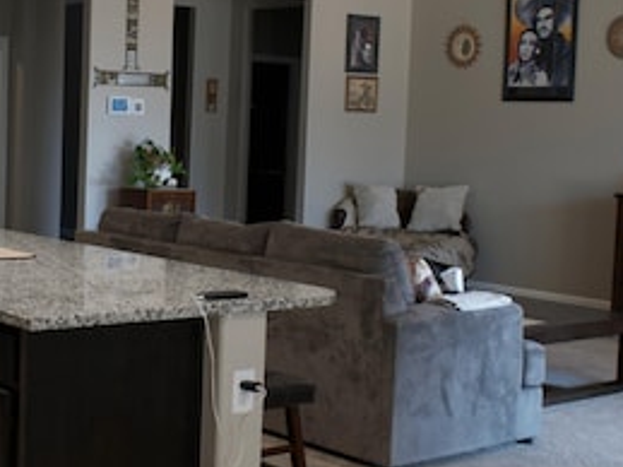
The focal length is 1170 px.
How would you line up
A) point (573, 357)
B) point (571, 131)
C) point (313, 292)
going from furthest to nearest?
1. point (571, 131)
2. point (573, 357)
3. point (313, 292)

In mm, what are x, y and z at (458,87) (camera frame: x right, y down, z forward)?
(1243, -1254, 10356)

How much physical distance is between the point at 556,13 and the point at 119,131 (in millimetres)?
3597

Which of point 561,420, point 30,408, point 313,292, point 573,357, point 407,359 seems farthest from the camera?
point 573,357

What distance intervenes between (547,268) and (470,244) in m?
0.63

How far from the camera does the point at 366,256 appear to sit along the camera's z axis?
467cm

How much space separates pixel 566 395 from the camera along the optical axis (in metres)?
6.21

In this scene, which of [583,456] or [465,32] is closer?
[583,456]

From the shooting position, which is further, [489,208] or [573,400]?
[489,208]

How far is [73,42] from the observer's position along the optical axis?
10.5m

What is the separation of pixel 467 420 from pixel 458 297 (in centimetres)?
51

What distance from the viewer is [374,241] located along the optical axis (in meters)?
4.69

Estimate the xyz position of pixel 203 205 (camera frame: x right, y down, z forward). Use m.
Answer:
(-1.02, -0.26, 10.98)

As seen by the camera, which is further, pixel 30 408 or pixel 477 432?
pixel 477 432

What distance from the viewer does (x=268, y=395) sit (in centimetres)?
338

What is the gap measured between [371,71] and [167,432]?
769 centimetres

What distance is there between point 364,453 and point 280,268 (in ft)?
2.70

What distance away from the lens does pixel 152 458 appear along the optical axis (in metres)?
3.08

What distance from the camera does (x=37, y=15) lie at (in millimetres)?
9626

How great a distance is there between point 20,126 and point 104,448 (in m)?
7.18

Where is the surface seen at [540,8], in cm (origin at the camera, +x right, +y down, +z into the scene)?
(180, -180, 969)

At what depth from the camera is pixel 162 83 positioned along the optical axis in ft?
29.3

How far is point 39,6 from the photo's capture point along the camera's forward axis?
31.5 ft
